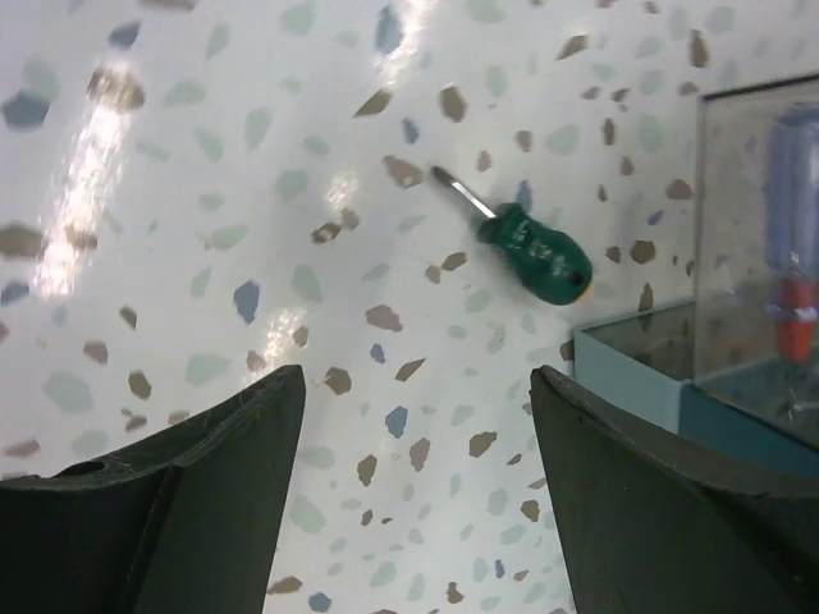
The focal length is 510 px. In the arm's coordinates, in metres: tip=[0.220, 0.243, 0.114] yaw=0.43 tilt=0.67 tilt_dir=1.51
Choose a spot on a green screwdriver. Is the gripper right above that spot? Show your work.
Green screwdriver: pixel (550, 262)
Where the gripper would land: (341, 292)
Error right in the image ≈ 0.095 m
Error up in the image ≈ 0.013 m
Image right, in the arm's axes = (cos(yaw), sin(yaw)) = (cos(0.43), sin(0.43)) = (0.909, 0.417)
Image up, in the arm's axes = (-sin(yaw), cos(yaw)) = (-0.417, 0.909)
Move = error right · image right + error up · image up = 0.095 · (0.909, 0.417) + 0.013 · (-0.417, 0.909) = (0.081, 0.051) m
Goal = tip + move = (0.220, 0.243) + (0.081, 0.051) = (0.301, 0.294) m
Distance to move = √(0.081² + 0.051²) = 0.096 m
Lined up (within 0.02 m)? 0.096 ≥ 0.02, so no
